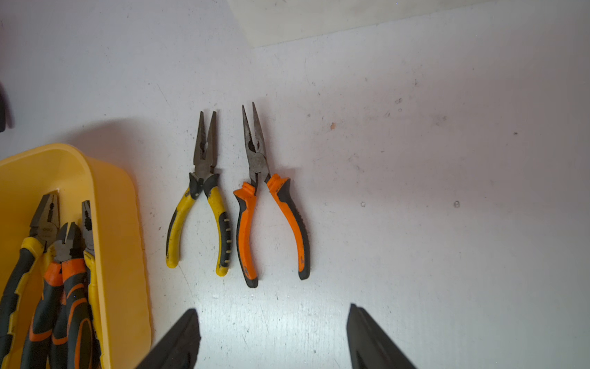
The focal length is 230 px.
| viewer distance to pixel (179,289) | 0.25 metres |
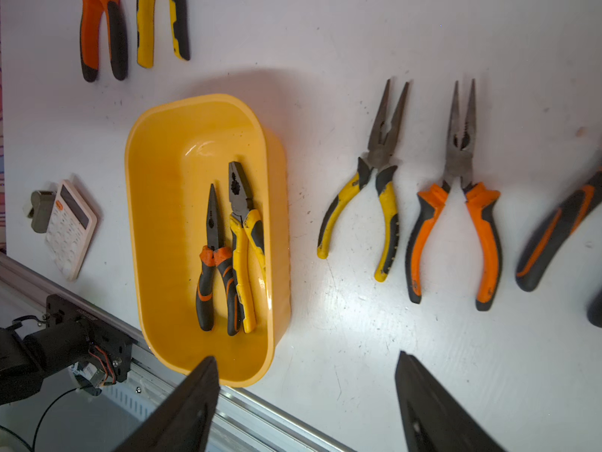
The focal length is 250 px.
| viewer distance to pixel (309,348) | 0.28 metres |
